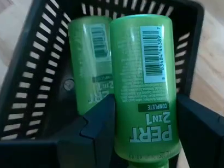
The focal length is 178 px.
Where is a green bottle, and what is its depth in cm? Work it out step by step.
Position in the image: (142, 75)
Opposite edges: (114, 92), (176, 90)
Apparent size = sqrt((176 - 114)**2 + (92 - 90)**2) = 62 px
Physical size ~ 3.3 cm
Depth = focal length * physical size / apparent size = 178 * 3.3 / 62 = 9.5 cm
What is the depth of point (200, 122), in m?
0.071
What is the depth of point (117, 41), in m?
0.094
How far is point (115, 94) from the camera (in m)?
0.094
